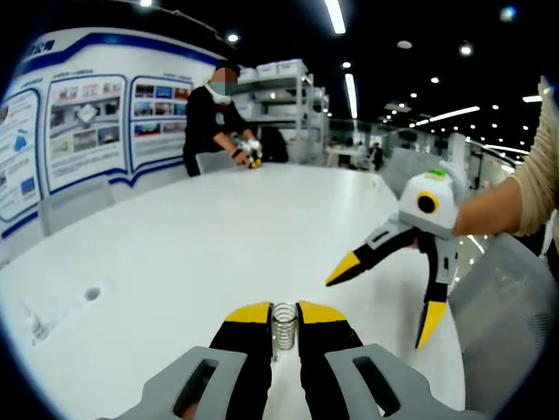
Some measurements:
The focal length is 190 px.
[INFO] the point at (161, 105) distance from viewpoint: 66.1in
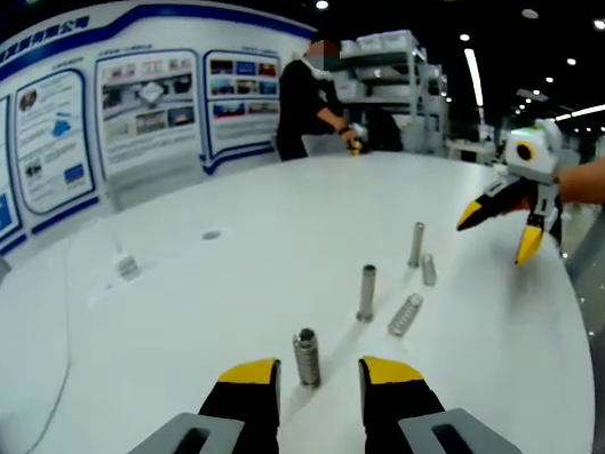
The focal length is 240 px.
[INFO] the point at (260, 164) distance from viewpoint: 100.6in
